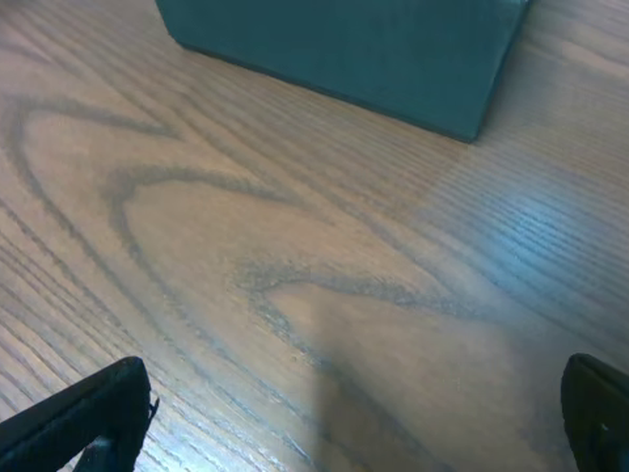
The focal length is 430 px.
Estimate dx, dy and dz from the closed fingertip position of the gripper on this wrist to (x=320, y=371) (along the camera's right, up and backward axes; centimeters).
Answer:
(-0.5, -2.3, -8.6)

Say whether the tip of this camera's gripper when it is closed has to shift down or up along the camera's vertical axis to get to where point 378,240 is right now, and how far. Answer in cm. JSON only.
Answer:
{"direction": "up", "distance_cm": 3.2}

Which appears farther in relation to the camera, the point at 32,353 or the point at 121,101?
the point at 121,101

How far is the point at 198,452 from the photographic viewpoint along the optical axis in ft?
0.558

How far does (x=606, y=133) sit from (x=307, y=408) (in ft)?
0.722

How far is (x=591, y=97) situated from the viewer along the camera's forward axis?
0.795 ft

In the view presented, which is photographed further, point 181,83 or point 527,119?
point 181,83

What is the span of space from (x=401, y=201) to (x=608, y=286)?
105 millimetres

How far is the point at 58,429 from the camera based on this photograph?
0.072 metres

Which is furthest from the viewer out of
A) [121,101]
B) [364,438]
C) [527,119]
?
[121,101]

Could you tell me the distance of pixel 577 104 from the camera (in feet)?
0.791

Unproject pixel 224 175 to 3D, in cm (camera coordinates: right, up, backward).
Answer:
(-4.8, 3.3, -23.4)

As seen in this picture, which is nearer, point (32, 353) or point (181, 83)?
point (32, 353)

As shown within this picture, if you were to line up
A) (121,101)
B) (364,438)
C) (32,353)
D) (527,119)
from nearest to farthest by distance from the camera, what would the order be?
(364,438)
(32,353)
(527,119)
(121,101)

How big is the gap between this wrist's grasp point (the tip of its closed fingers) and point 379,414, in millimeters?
87

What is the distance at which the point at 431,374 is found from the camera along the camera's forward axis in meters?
0.176

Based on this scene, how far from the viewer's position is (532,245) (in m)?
0.200

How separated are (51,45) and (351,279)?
264mm

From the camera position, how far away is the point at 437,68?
7.77 inches

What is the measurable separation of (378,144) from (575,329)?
135mm

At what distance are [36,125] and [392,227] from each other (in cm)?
21.9

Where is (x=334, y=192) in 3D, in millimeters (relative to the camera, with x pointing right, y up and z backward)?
(11, 23, -224)

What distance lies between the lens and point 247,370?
184 millimetres

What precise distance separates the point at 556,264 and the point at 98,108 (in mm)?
271

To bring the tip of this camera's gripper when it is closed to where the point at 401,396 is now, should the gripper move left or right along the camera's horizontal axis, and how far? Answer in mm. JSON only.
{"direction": "right", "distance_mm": 28}

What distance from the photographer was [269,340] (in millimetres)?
189

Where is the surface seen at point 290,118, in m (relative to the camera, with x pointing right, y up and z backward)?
(-0.014, 0.069, -0.251)
